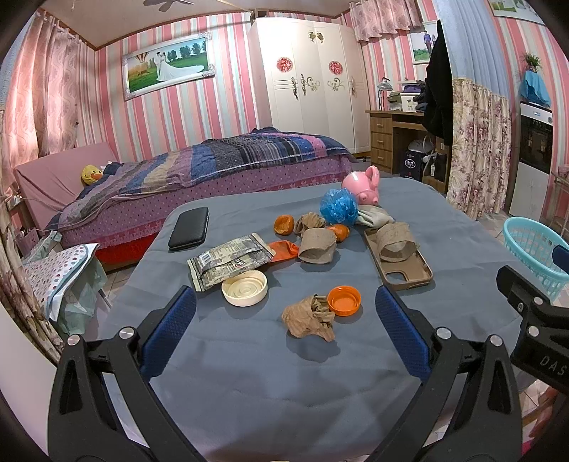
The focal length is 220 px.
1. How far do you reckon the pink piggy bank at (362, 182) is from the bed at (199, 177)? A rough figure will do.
The pink piggy bank at (362, 182) and the bed at (199, 177) sit about 0.98 meters from each other.
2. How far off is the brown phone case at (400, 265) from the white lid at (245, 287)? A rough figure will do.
The distance from the white lid at (245, 287) to the brown phone case at (400, 265) is 0.23 meters.
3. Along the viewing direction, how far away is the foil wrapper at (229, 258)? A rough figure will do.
The foil wrapper at (229, 258) lies at roughly 0.32 meters from the camera.
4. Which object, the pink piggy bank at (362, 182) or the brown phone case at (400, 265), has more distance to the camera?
Between the pink piggy bank at (362, 182) and the brown phone case at (400, 265), the greater distance from the camera belongs to the pink piggy bank.
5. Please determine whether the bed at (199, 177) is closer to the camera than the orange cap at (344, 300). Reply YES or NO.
NO
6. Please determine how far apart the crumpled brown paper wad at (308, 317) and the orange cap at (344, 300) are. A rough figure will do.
The Euclidean distance from the crumpled brown paper wad at (308, 317) to the orange cap at (344, 300) measures 0.07 meters.
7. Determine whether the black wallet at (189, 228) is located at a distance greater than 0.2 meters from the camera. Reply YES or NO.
YES
